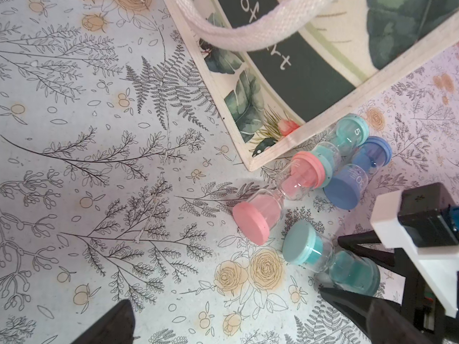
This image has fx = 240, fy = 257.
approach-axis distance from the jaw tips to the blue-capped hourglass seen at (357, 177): 18 cm
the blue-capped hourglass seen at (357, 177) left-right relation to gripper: right
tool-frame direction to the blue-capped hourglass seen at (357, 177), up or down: down
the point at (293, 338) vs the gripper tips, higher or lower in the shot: lower
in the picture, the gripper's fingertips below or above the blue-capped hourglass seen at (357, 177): below
